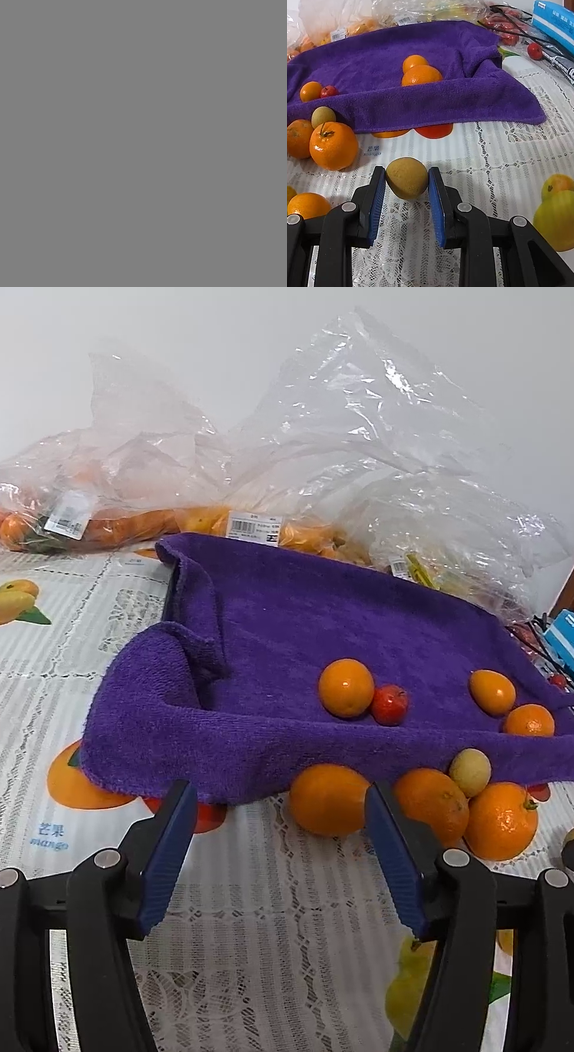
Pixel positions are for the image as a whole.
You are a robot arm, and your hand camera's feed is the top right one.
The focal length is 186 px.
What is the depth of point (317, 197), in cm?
11.7
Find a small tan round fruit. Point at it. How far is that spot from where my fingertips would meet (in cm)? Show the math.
Where the fingertips would meet: pixel (408, 176), depth ≈ 12.9 cm
Small tan round fruit: pixel (407, 181), depth ≈ 10.6 cm
Ahead = object depth - fingertip depth = 10.6 - 12.9 = -2.3 cm
Right of the fingertips ≈ -0.1 cm
Down from the fingertips ≈ -0.3 cm
Total distance = √(ahead² + right² + down²) = √((-2.3)² + (-0.1)² + (-0.3)²) = 2.3 cm
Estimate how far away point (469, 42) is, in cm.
21.0
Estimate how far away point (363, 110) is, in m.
0.17
